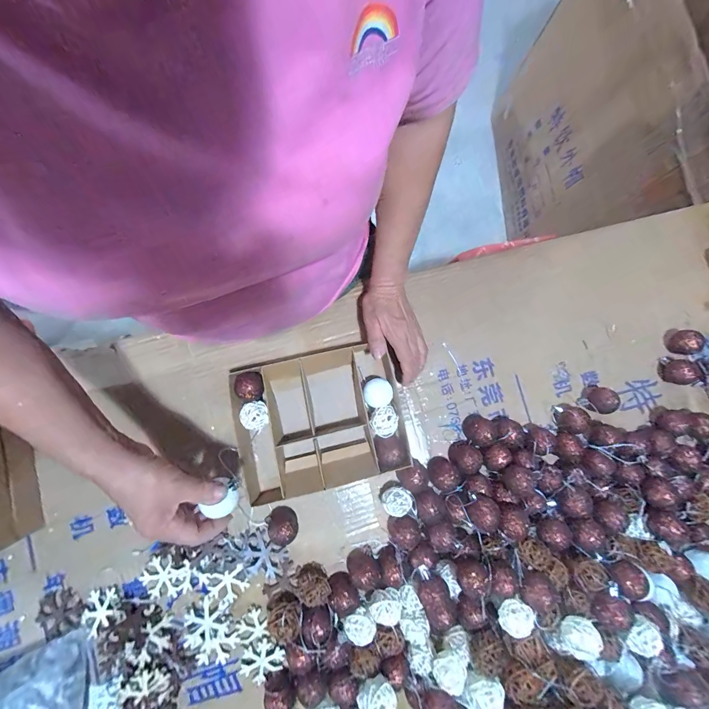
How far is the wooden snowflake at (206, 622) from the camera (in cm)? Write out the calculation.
Edge pixels: (203, 596), (203, 643)
True size ~ 5.7 cm
Size in pixels = 643 - 596 = 47 px
Focal length ~ 330 px
Distance from the camera = focal length * true size / size in pixels = 330 * 5.7 / 47 = 40.0 cm
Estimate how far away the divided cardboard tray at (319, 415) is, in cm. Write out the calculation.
Edge pixels: (235, 436), (397, 397)
True size ~ 21.6 cm
Size in pixels = sqrt((397 - 235)**2 + (436 - 397)**2) = 167 px
Distance from the camera = focal length * true size / size in pixels = 330 * 21.6 / 167 = 42.7 cm
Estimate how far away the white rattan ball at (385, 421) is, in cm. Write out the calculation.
Edge pixels: (386, 405), (386, 438)
True size ~ 4.3 cm
Size in pixels = 438 - 405 = 33 px
Distance from the camera = focal length * true size / size in pixels = 330 * 4.3 / 33 = 43.0 cm
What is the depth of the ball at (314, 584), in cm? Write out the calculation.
Edge pixels: (313, 561), (313, 607)
True size ~ 5.6 cm
Size in pixels = 607 - 561 = 46 px
Distance from the camera = focal length * true size / size in pixels = 330 * 5.6 / 46 = 40.2 cm
